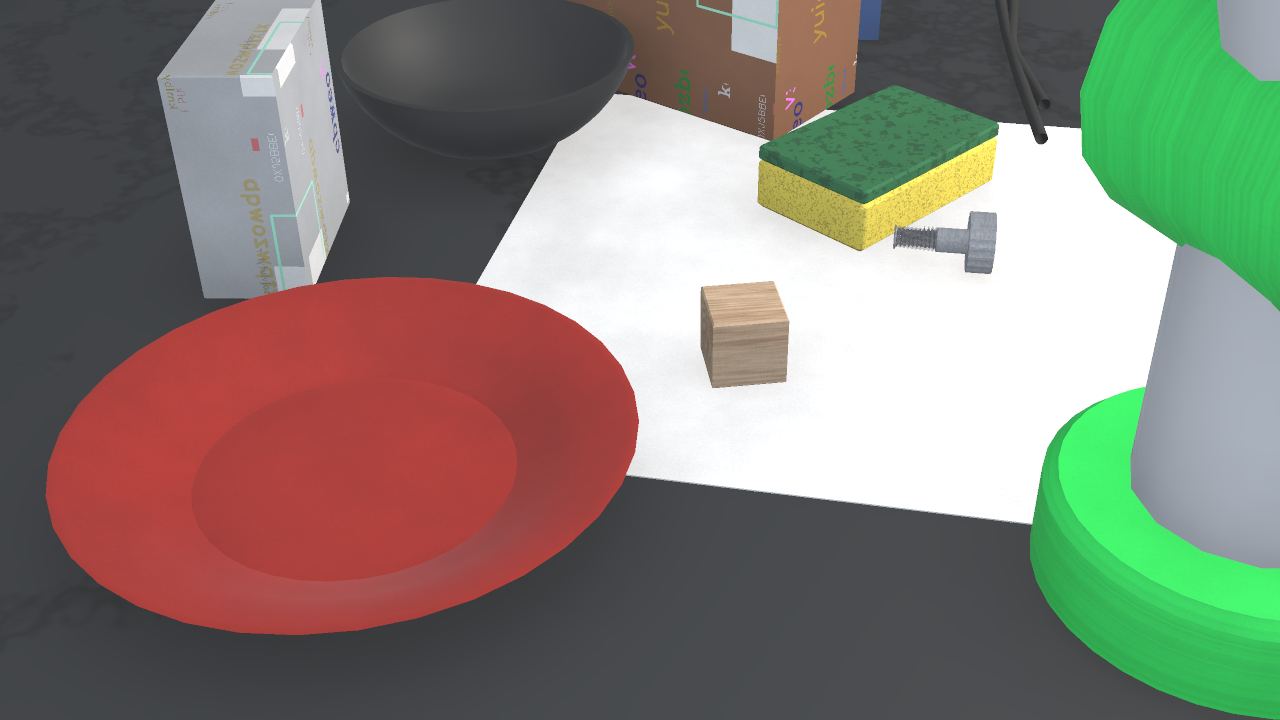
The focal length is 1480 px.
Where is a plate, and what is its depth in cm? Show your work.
Location: (342, 455)
Endpoints: (50, 514), (634, 397)
Apparent span = √((634 − 50)² + (514 − 397)²) = 596 px
True span ≈ 18.1 cm
Distance = focal length × true span / apparent span = 1480 × 18.1 / 596 = 44.9 cm
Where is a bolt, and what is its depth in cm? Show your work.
Location: (957, 240)
Endpoints: (894, 236), (995, 243)
Apparent span = √((995 − 894)² + (243 − 236)²) = 101 px
True span ≈ 3.9 cm
Distance = focal length × true span / apparent span = 1480 × 3.9 / 101 = 57.1 cm
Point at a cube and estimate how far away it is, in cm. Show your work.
Location: (744, 334)
Endpoints: (740, 283), (748, 384)
Apparent span = √((748 − 740)² + (384 − 283)²) = 101 px
True span ≈ 3.6 cm
Distance = focal length × true span / apparent span = 1480 × 3.6 / 101 = 52.8 cm
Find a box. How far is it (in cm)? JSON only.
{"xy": [257, 145], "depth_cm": 53.7}
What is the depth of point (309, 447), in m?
0.489
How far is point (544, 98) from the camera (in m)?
0.714
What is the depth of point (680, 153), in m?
0.673
